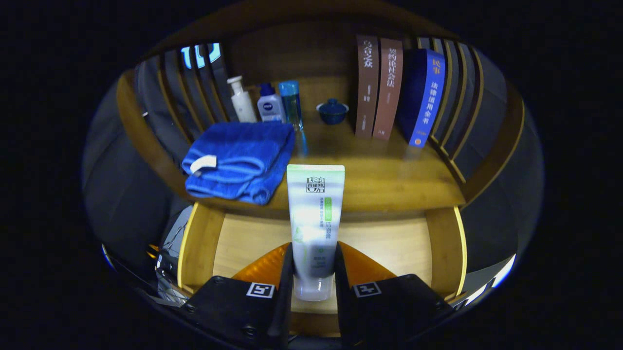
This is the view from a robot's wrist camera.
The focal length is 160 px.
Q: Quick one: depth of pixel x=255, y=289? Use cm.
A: approximately 5.1 cm
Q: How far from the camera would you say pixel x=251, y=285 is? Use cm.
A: approximately 5.5 cm
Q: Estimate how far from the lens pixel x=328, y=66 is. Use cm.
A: approximately 27.5 cm
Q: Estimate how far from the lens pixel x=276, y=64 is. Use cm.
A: approximately 27.4 cm
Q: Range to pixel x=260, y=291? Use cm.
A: approximately 5.1 cm
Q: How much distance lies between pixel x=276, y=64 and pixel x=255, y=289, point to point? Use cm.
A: approximately 44.2 cm
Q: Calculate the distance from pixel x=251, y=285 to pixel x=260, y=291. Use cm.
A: approximately 0.7 cm
